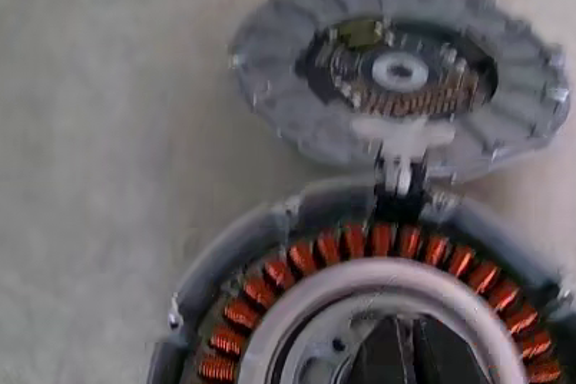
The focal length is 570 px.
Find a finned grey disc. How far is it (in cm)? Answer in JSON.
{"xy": [387, 46], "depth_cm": 16.1}
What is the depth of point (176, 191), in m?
0.150
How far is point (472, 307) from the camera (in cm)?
12.0
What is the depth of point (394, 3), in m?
0.170
